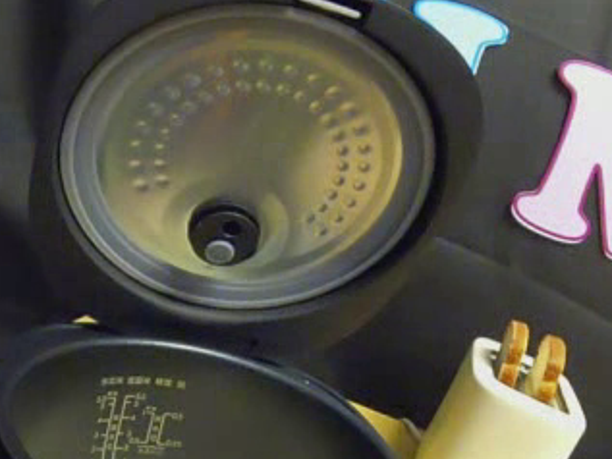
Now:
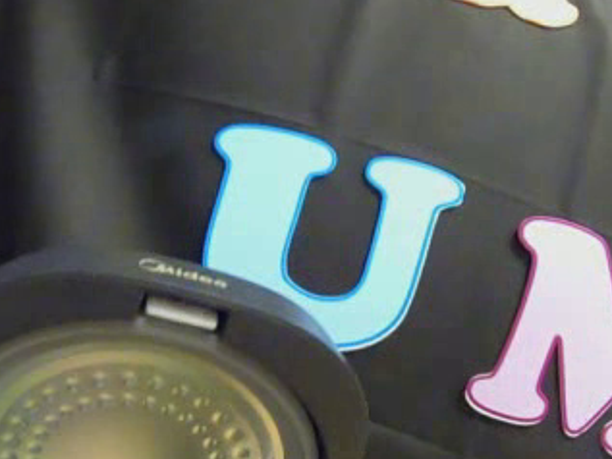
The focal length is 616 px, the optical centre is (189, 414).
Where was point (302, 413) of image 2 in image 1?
[428, 112]
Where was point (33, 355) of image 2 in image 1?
[174, 40]
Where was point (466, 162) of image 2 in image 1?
[508, 10]
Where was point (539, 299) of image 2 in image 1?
[579, 130]
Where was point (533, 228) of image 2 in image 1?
[572, 69]
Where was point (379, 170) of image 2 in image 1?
[427, 8]
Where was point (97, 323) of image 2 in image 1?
[242, 6]
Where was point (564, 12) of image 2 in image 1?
out of view
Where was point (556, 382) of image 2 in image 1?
[597, 207]
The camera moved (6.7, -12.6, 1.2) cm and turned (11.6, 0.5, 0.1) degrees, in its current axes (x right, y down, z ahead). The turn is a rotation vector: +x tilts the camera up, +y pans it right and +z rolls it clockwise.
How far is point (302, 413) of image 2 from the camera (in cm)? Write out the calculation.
Same point in image 1: (428, 112)
Lens distortion: too large to triangulate
Depth by eye ≈ 29.4 cm
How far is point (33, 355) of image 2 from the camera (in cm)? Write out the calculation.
Same point in image 1: (174, 40)
Lens distortion: too large to triangulate
Depth by eye ≈ 28.3 cm
